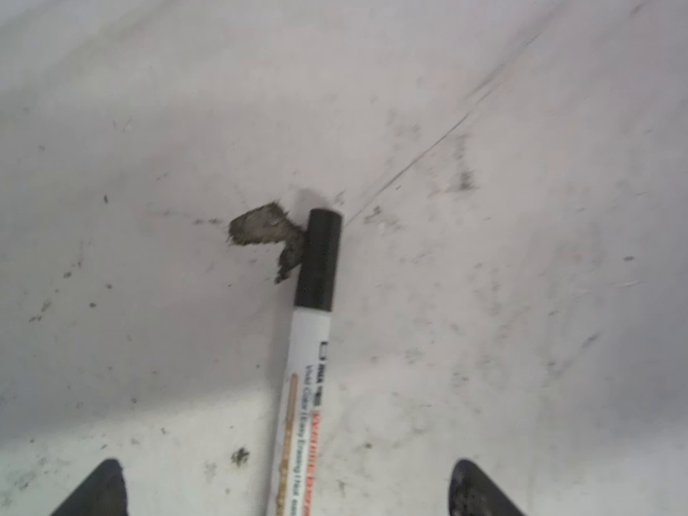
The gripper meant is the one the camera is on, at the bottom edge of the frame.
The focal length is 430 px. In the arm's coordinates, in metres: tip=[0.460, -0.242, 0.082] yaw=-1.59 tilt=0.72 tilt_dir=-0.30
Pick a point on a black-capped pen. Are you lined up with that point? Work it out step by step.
Black-capped pen: at (298, 427)
Spot straight below the gripper: (249, 436)
Gap right in the picture ≈ 0.017 m
Gap up in the picture ≈ 0.001 m
Picture right, in the arm's axes = (cos(yaw), sin(yaw)) = (cos(-1.59), sin(-1.59)) = (-0.019, -1.000)
Picture up, in the arm's axes = (-sin(yaw), cos(yaw)) = (1.000, -0.019)
Move = gap right × picture right + gap up × picture up = 0.017 × (-0.019, -1.000) + 0.001 × (1.000, -0.019) = (0.001, -0.017) m
Target = tip + move = (0.460, -0.242) + (0.001, -0.017) = (0.461, -0.259) m
Length of the move = √(0.001² + (-0.017)²) = 0.017 m
Lined up (within 0.02 m)? 0.017 < 0.02, so yes
